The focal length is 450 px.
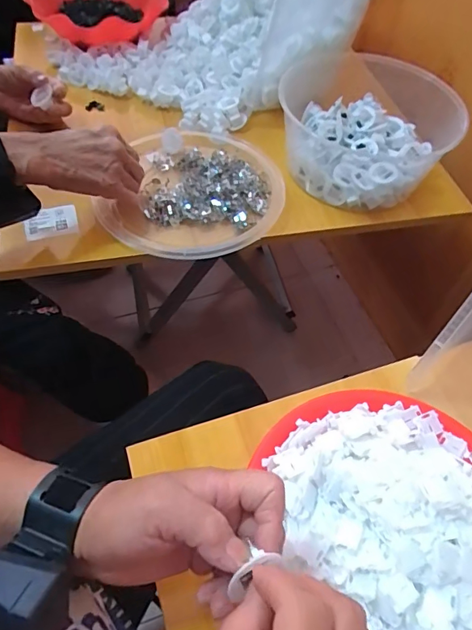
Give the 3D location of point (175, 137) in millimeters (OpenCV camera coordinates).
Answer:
(-84, -245, 622)

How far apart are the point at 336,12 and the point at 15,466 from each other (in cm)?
69.7

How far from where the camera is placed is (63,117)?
2.085 feet

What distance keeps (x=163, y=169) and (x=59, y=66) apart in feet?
1.027

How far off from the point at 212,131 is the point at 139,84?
0.178 m

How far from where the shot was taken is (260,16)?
75.3cm

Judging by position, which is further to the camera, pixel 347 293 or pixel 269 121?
pixel 347 293

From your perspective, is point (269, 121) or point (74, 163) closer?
point (74, 163)

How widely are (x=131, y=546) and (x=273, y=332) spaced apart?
38.75 inches

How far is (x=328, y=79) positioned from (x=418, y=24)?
0.271 meters

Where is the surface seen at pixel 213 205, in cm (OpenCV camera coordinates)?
(-2.8, -13.7, 56.3)

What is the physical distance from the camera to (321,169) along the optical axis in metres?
0.599

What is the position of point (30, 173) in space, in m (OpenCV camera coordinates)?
(-0.202, -0.139, 0.442)

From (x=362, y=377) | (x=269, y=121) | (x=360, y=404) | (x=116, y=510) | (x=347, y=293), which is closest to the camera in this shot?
(x=116, y=510)

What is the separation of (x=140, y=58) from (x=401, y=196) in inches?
19.07

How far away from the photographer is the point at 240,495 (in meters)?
0.263

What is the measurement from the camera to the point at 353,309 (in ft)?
3.936

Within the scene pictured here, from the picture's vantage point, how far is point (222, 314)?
1.228 metres

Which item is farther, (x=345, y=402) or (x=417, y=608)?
(x=345, y=402)

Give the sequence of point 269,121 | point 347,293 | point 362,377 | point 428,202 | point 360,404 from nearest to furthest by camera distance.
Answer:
1. point 360,404
2. point 362,377
3. point 428,202
4. point 269,121
5. point 347,293

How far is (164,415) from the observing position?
18.01 inches

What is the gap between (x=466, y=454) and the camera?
1.266ft

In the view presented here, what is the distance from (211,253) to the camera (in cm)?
50.9
